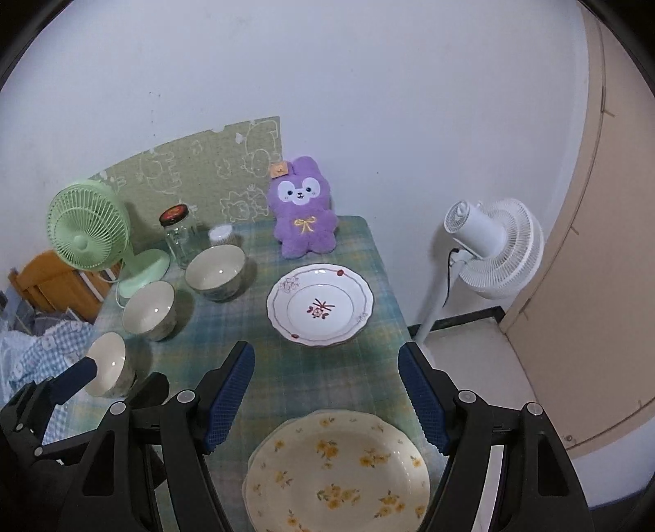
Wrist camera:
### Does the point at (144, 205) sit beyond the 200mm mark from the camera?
yep

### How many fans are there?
There are two fans.

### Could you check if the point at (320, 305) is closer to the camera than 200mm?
nope

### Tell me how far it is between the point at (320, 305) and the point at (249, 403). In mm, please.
Roughly 205mm.

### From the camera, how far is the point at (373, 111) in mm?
Maybe 473mm.

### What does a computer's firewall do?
Filters network traffic

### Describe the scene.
A table against a white wall holds bowls, patterned plates, a jar, a green fan and a purple plush toy. A white fan stands to the right near a beige door, and a wooden chair is on the left. Black gripper fingers with blue pads reach in from the bottom.

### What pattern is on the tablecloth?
A plaid or checked pattern

